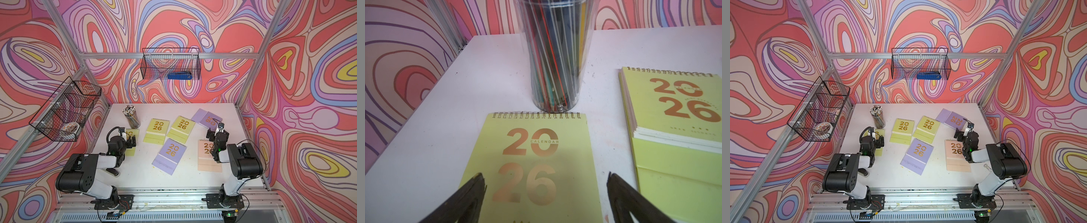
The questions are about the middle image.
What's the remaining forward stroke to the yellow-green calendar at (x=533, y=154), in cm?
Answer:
Around 4.8 cm
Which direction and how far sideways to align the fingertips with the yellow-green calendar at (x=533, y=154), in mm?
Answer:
Left 12 mm
